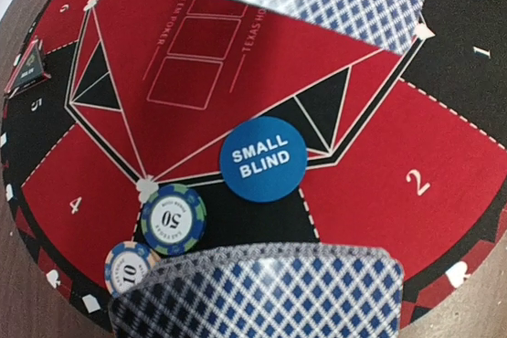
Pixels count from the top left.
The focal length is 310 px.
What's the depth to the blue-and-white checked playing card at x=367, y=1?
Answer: About 2.8 inches from the camera.
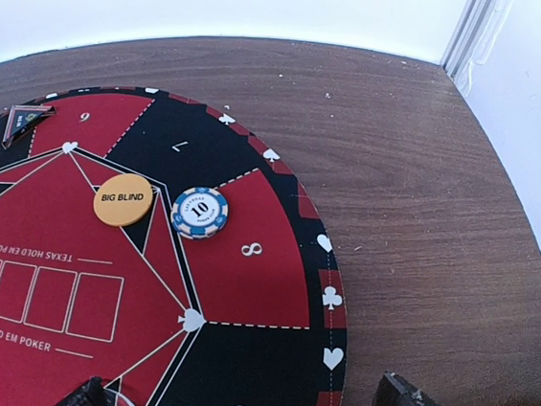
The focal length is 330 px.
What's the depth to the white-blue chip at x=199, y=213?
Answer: About 9.1 inches from the camera.
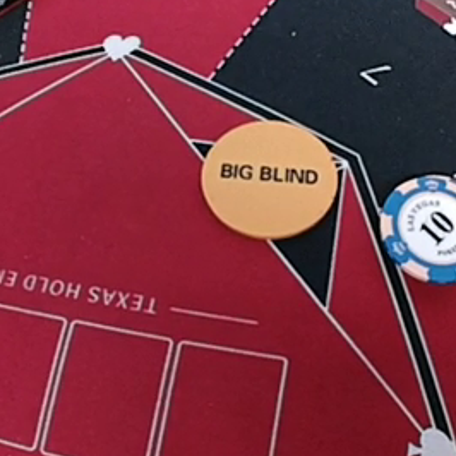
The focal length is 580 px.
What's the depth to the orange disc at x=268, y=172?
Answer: About 8.2 inches from the camera.
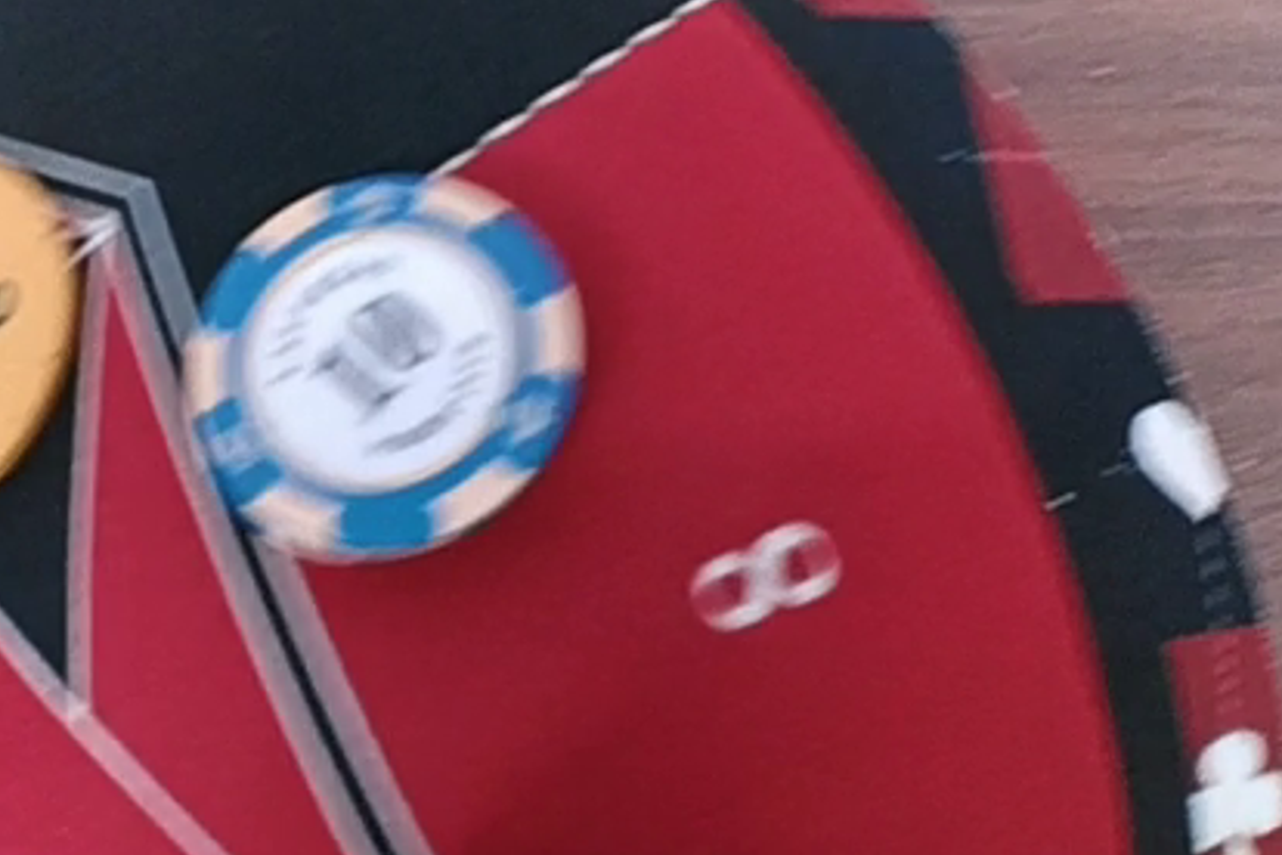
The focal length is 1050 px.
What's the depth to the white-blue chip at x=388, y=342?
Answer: About 4.1 inches from the camera.
